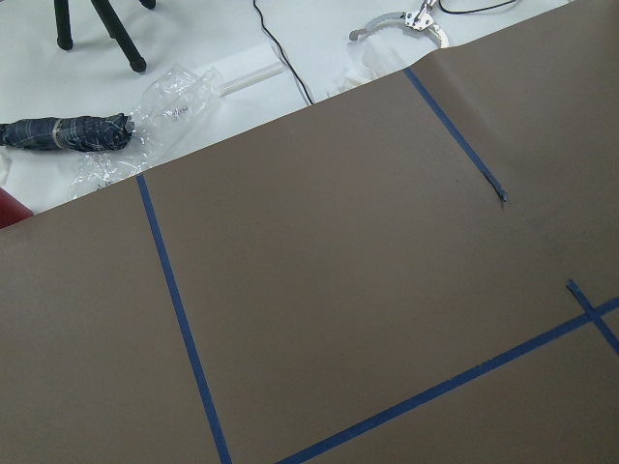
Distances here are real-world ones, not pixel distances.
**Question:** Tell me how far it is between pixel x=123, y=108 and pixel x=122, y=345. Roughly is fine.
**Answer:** About 47cm apart.

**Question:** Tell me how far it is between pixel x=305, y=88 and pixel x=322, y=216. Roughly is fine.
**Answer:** About 33cm apart.

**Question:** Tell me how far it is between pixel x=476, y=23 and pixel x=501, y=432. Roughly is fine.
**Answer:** About 71cm apart.

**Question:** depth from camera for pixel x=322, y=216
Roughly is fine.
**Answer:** The camera is 55cm from pixel x=322, y=216.

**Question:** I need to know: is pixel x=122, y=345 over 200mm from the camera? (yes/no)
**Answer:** yes

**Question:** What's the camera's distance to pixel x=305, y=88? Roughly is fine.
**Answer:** About 78cm from the camera.

